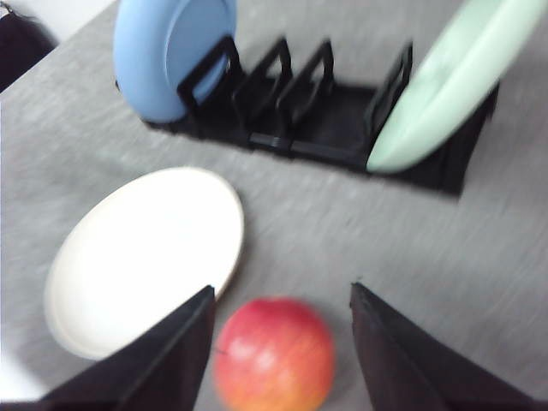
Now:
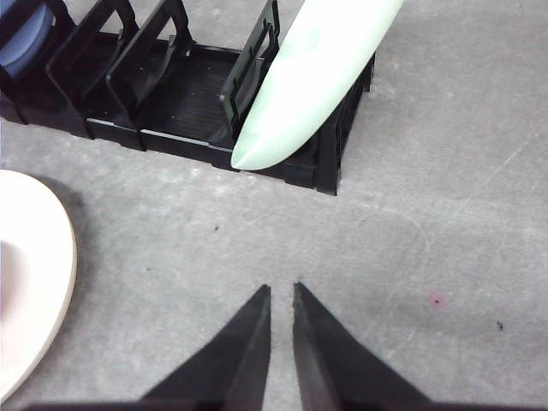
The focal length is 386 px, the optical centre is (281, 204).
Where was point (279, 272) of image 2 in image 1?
[403, 260]
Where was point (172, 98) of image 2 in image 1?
[315, 123]
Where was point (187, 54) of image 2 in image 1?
[329, 91]
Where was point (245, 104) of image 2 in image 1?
[379, 123]
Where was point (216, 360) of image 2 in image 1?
on the gripper
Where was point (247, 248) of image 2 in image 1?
[376, 239]
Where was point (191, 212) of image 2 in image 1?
[328, 209]
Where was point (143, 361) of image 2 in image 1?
hidden
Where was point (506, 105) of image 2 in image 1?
out of view
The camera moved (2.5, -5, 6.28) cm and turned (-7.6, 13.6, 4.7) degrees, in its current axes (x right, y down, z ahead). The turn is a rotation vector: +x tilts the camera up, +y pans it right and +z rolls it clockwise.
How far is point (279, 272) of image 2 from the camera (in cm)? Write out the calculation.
In image 1: (403, 260)
Lens distortion: small
Without the rotation = (403, 260) rotated by (7.6, -13.6, -4.7) degrees = (309, 201)
Disparity in y = 201 - 272 = -71 px
Pixels from centre = 201 - 204 = -3 px
Depth = (focal length · move down - pixels from centre · move ahead) / disparity = (386 · (-5) - (-3) · 6.28) / (-71) = (-1930 - (-18.84)) / (-71) = -1911.16 / (-71) = 26.9 cm
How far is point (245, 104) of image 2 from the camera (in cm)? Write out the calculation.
In image 1: (379, 123)
Lens distortion: small
Without the rotation = (379, 123) rotated by (7.6, -13.6, -4.7) degrees = (278, 67)
Disparity in y = 67 - 104 = -37 px
Pixels from centre = 67 - 204 = -137 px
Depth = (focal length · move down - pixels from centre · move ahead) / disparity = (386 · (-5) - (-137) · 6.28) / (-37) = (-1930 - (-860.36)) / (-37) = -1069.64 / (-37) = 28.9 cm
